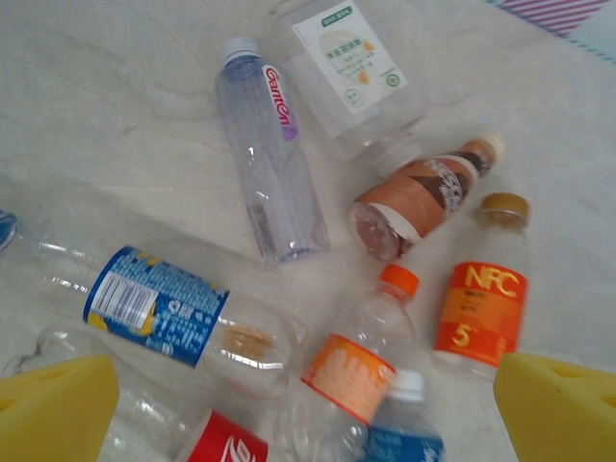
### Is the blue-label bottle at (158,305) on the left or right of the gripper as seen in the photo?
Left.

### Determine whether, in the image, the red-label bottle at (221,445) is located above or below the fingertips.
In the image, the red-label bottle at (221,445) is below the fingertips.

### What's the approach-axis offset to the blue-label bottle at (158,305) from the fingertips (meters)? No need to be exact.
It's 0.12 m.

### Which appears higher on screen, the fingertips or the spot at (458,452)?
In the shot, the fingertips appear higher than the spot at (458,452).

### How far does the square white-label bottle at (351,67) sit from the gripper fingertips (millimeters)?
About 269 mm.

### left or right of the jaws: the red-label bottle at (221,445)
Left.

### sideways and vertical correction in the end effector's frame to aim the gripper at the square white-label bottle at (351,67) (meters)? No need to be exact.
It's 0.04 m to the right and 0.06 m up in the gripper's frame.

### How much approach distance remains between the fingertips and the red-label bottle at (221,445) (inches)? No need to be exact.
Approximately 3 in.

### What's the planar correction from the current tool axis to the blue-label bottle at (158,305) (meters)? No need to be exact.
Aligning the claw with the blue-label bottle at (158,305) in the tool frame takes 0.09 m to the left and 0.07 m down.

